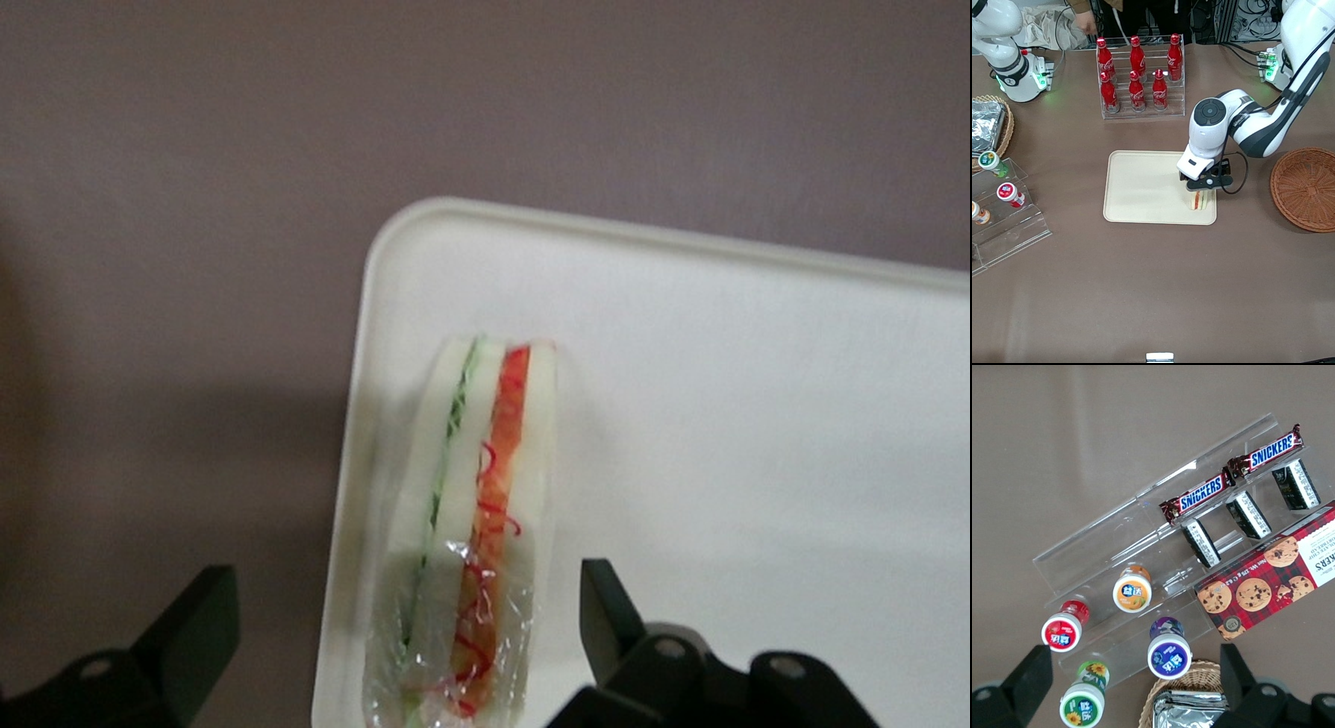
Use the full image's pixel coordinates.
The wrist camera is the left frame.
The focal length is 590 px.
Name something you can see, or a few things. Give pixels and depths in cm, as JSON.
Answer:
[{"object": "cream tray", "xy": [757, 439], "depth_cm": 25.8}, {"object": "sandwich", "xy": [485, 500], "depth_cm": 20.9}]

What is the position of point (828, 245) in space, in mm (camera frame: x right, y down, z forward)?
(146, -54, 251)

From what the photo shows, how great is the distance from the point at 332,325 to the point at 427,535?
0.108 meters

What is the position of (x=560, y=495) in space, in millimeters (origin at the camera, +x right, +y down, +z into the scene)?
(32, 55, 264)

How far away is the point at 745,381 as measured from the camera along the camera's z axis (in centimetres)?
25.6

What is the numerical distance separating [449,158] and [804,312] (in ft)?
0.551

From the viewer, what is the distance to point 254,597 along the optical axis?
277 mm

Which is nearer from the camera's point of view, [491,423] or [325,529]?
[491,423]

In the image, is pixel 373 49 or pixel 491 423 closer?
pixel 491 423

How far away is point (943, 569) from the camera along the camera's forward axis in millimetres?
260

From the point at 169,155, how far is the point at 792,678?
0.291m

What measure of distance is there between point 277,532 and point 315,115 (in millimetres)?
189

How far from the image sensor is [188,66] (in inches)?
10.04

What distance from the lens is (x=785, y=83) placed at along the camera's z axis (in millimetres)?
246

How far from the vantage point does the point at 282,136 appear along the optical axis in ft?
0.841

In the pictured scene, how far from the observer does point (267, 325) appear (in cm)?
26.4

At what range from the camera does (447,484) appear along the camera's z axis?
21.5cm

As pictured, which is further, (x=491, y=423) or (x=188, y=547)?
(x=188, y=547)
